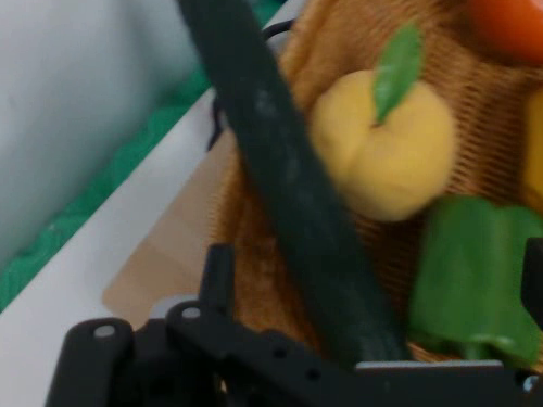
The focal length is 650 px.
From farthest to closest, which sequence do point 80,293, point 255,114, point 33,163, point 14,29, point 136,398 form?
point 33,163 → point 14,29 → point 80,293 → point 255,114 → point 136,398

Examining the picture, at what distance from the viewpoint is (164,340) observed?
13.6 centimetres

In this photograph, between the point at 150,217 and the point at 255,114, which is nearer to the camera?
the point at 255,114

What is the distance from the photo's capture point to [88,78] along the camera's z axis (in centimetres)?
57.2

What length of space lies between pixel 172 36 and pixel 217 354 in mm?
563

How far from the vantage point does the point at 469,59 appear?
0.421 metres

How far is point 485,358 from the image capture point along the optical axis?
310 mm

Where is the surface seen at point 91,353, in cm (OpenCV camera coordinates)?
(-3.3, 2.8, 12.2)

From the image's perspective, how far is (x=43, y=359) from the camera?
39.7cm

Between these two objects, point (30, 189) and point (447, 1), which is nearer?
point (447, 1)

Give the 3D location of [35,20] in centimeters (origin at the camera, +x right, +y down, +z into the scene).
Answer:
(-17.5, -13.6, 48.7)

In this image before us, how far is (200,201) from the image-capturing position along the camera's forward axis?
0.408m

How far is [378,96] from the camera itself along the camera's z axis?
33.4cm

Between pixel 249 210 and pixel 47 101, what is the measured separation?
0.283 metres

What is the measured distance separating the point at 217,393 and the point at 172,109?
1.880 feet

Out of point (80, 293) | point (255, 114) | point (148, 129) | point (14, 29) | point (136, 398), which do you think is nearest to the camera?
point (136, 398)

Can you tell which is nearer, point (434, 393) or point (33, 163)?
point (434, 393)

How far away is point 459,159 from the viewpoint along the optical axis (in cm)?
39.9

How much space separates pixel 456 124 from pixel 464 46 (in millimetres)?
56

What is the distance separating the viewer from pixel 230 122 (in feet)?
1.014

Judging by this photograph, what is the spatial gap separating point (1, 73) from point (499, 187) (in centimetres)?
36.0

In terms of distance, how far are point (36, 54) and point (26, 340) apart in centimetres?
22.7

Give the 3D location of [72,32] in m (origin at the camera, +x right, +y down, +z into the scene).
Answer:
(-0.160, -0.138, 0.525)
